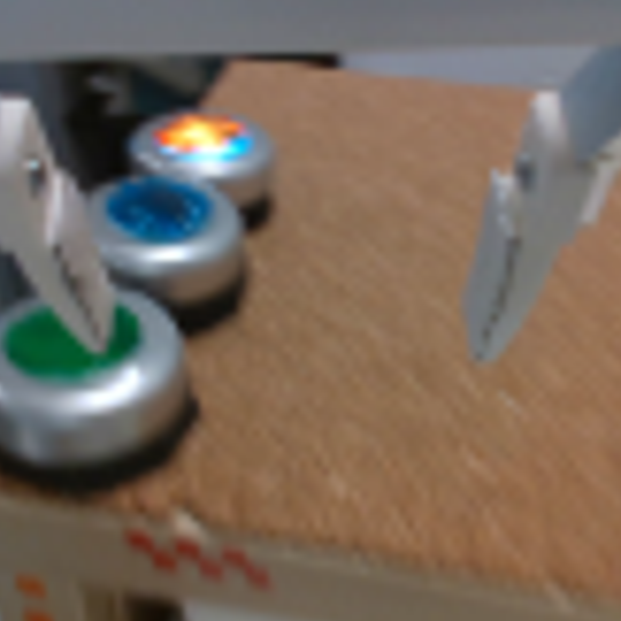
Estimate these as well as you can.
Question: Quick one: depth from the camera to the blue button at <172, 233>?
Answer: 31.0 cm.

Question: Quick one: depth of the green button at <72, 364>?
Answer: 25.2 cm.

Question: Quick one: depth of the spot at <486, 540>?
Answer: 25.0 cm.

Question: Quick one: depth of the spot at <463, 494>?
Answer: 26.5 cm.

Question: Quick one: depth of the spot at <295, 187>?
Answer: 43.4 cm.

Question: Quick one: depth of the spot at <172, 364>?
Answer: 26.2 cm.

